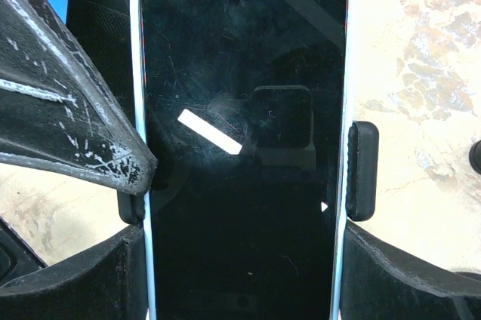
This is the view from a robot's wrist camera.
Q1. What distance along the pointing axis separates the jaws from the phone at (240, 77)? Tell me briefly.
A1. 1.7 centimetres from the fingertips.

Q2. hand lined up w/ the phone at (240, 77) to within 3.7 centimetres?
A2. no

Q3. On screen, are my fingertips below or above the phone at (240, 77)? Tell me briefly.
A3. In the photo, the fingertips are below the phone at (240, 77).

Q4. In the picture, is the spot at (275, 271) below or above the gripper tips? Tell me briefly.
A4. In the picture, the spot at (275, 271) is below the gripper tips.

